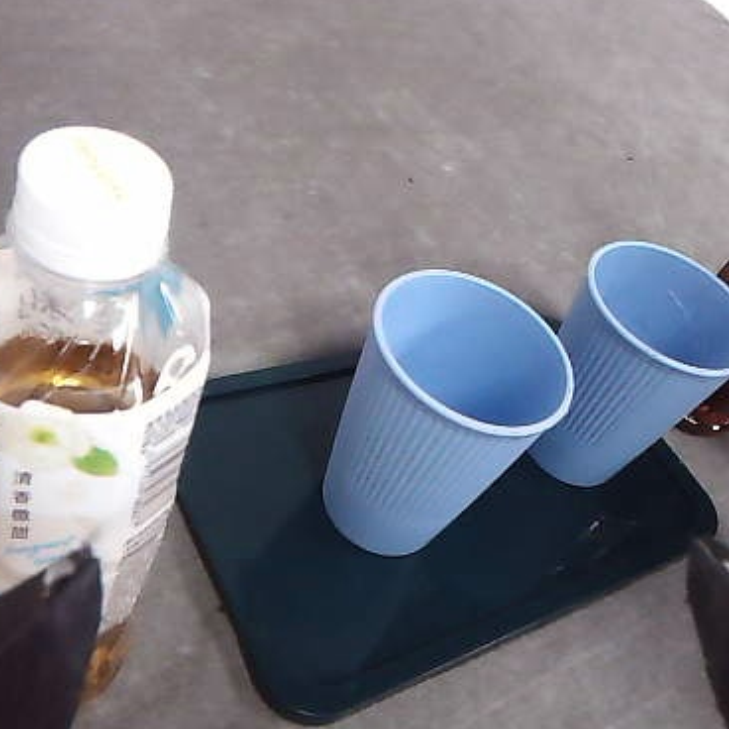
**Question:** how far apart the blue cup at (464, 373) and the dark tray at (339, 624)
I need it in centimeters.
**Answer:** 11.8

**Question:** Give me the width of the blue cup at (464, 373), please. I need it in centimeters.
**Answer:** 7.4

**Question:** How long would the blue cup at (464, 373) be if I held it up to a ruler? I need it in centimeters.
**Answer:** 11.9

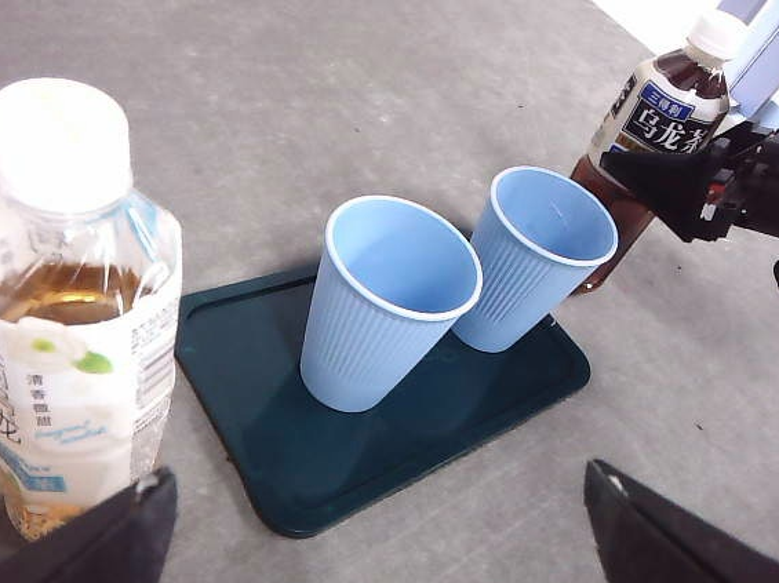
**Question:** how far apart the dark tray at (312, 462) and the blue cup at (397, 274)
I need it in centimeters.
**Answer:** 11.7

